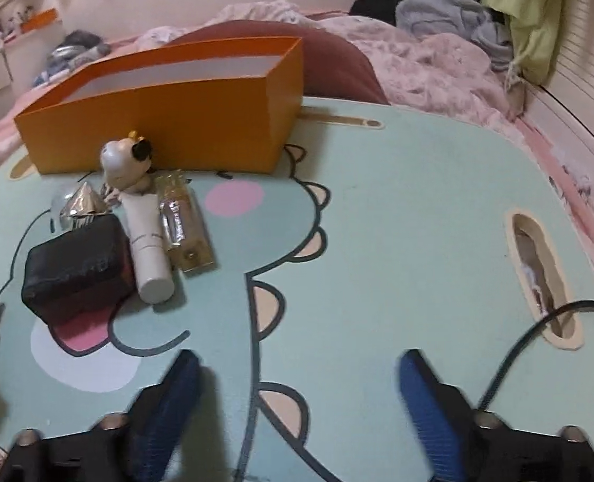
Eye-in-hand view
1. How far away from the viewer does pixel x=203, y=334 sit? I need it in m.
Roughly 0.131 m.
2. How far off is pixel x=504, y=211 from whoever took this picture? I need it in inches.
Roughly 7.5 in.
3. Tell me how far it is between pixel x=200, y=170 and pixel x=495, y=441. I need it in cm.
Roughly 22.1 cm.
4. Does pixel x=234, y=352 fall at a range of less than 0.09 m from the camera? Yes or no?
No.
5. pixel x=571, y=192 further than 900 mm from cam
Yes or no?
No.
